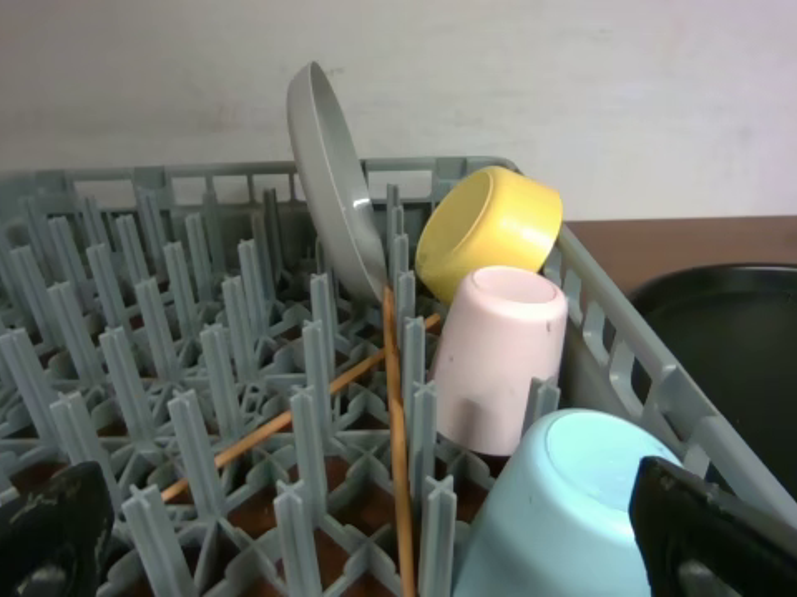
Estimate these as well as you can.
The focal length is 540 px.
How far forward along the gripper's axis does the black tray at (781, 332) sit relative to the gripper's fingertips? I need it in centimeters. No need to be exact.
roughly 29 cm
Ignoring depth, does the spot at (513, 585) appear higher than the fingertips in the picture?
no
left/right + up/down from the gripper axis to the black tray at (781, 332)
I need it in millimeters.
right 311 mm and down 131 mm
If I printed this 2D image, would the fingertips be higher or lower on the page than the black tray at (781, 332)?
lower
